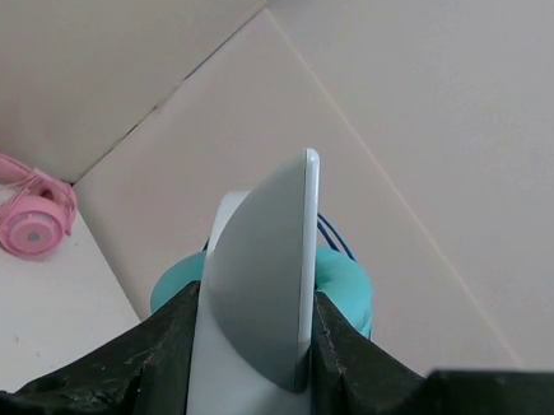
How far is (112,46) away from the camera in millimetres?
811

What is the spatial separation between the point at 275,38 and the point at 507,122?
0.423 m

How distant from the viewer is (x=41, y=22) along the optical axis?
703mm

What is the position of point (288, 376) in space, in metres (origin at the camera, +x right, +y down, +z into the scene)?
(0.003, 0.038, 0.111)

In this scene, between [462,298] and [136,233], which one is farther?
[136,233]

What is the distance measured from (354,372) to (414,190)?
0.761m

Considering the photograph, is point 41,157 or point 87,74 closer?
point 87,74

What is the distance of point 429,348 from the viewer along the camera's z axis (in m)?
0.786

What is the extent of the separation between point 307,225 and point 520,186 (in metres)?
0.727

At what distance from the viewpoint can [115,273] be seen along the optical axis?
1.018 m

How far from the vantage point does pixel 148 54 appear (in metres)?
0.870

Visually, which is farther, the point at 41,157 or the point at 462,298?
the point at 41,157

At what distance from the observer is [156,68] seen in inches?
35.88

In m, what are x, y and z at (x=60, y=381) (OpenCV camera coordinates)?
(-0.034, 0.027, 0.077)

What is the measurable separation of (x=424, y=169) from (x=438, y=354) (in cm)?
29.6

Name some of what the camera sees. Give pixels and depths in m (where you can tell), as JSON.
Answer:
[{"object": "teal cup", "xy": [343, 276]}, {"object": "headband", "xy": [257, 350], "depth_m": 0.115}]

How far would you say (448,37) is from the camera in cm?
80.8

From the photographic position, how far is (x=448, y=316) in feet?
2.555
